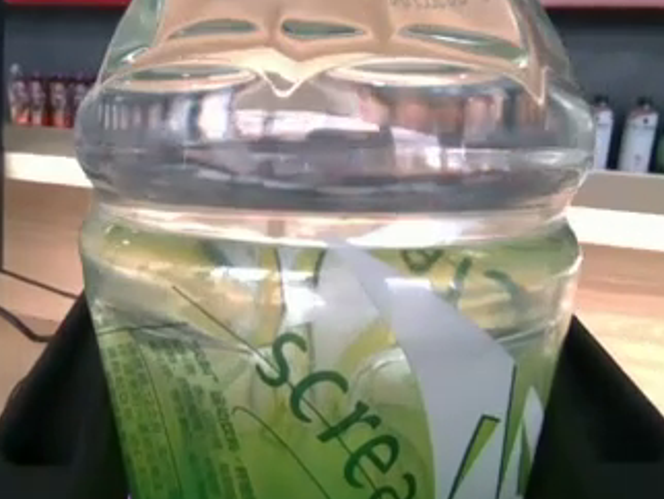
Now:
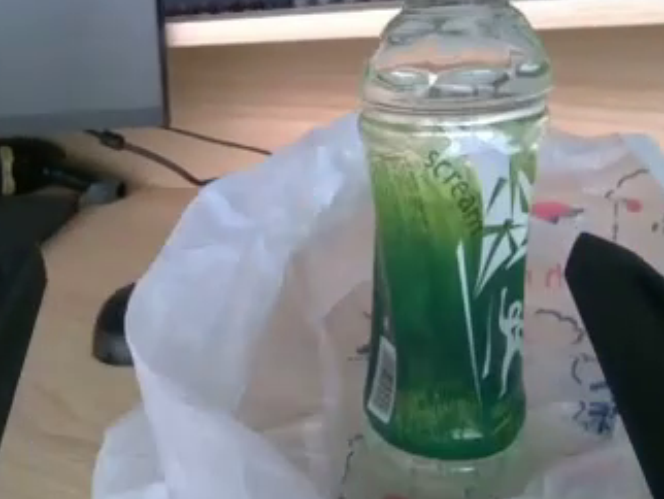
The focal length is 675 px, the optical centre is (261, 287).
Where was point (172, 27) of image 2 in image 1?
[12, 158]
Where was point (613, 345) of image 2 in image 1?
on the gripper
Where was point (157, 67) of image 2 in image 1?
out of view
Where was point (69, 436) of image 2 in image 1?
out of view
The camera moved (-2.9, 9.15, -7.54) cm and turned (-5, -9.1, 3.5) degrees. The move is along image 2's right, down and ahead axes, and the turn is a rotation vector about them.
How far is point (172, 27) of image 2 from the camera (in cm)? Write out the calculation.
Match in image 1: (12, 158)
Lens distortion: small
With the camera's turn undone = (12, 158) rotated by (5, 9.1, -3.5) degrees = (116, 115)
Shift in y = 115 − 27 = 88 px
Pixels from centre = 115 − 287 = -172 px
Depth = (focal length × move down − pixels from centre × move ahead) / shift = (675 × 9.15 − (-172) × (-7.54)) / 88 = (6176.25 − 1296.88) / 88 = 4879.37 / 88 = 55.4 cm
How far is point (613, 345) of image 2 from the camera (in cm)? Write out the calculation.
Match in image 1: it moves with the camera, so can't triangulate
Estimated depth ≈ 11.1 cm
